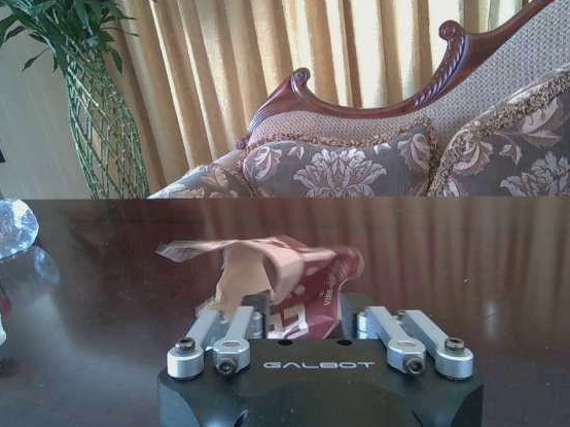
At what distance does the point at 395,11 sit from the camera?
1.863 m

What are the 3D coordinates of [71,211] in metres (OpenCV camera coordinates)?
(-0.306, -0.003, 0.575)

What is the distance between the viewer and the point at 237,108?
2.425 metres

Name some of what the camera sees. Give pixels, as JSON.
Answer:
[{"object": "red-and-white crumpled wrapper", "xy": [289, 270]}]

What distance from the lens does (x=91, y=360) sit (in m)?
0.251

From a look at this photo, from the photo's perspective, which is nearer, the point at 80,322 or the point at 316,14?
the point at 80,322

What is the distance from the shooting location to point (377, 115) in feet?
4.978

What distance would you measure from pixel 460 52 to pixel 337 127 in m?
0.489

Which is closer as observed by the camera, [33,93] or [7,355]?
[7,355]

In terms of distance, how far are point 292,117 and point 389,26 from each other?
74.3cm

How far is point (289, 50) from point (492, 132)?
52.19 inches

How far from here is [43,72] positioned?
2.531 metres

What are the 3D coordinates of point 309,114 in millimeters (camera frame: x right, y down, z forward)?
(97, -398, 1621)

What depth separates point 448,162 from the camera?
4.066 feet

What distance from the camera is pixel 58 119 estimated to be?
2.621 meters

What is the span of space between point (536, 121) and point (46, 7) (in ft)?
6.112

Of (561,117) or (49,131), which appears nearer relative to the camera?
(561,117)

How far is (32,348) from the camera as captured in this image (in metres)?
0.275
